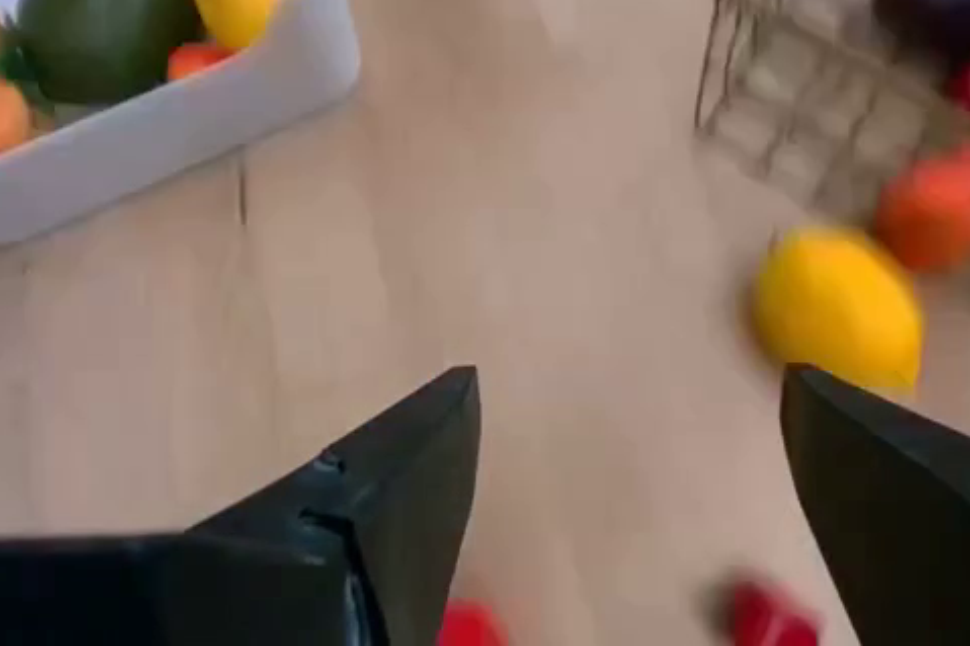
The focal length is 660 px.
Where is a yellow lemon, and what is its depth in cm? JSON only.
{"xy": [837, 308], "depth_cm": 23.6}
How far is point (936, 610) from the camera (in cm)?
6.9
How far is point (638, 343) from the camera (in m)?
0.277
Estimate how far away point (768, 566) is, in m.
0.254
